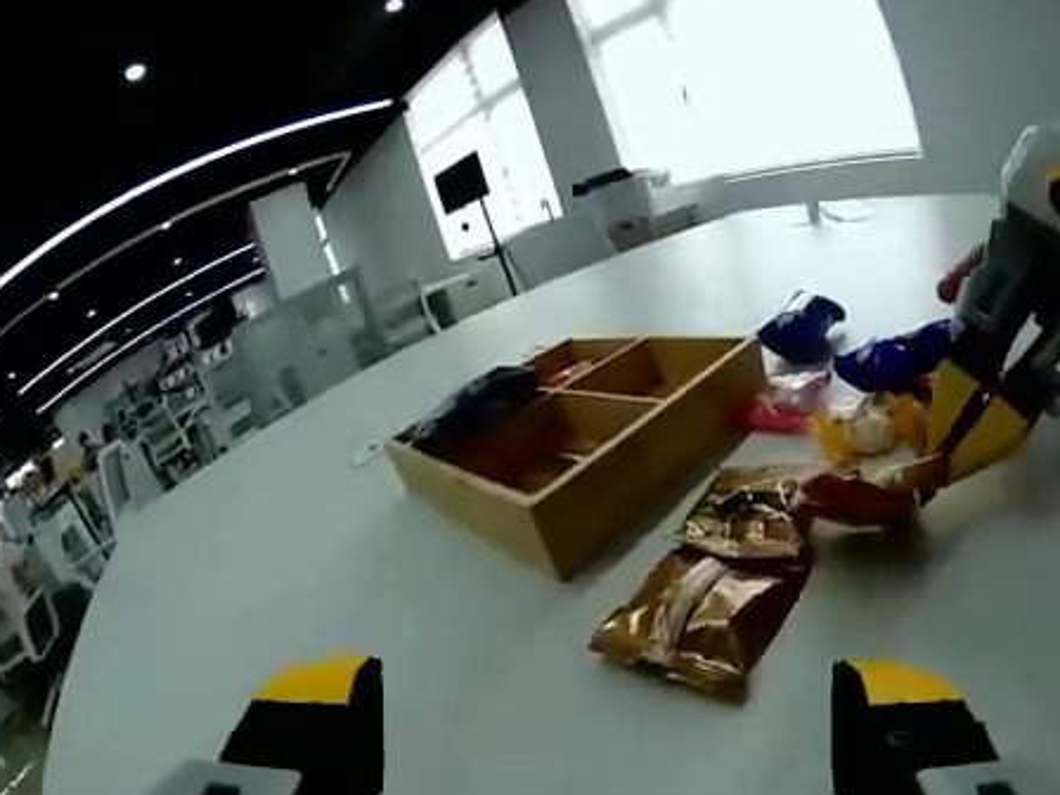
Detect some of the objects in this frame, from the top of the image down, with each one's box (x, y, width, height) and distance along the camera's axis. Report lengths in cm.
- white chair: [509, 213, 109, 76], 171.9 cm
- white chair: [374, 279, 66, 74], 309.5 cm
- blue snack packet: [757, 291, 90, 73], 35.8 cm
- blue snack packet: [835, 319, 116, 74], 26.0 cm
- wooden compartment box: [388, 338, 376, 242], 30.6 cm
- blue snack packet: [400, 364, 142, 95], 30.8 cm
- white chair: [203, 395, 55, 59], 221.6 cm
- brown snack packet: [875, 452, 74, 54], 16.5 cm
- brown snack packet: [677, 464, 132, 94], 21.9 cm
- brown snack packet: [797, 471, 121, 57], 17.4 cm
- brown snack packet: [589, 549, 218, 154], 16.6 cm

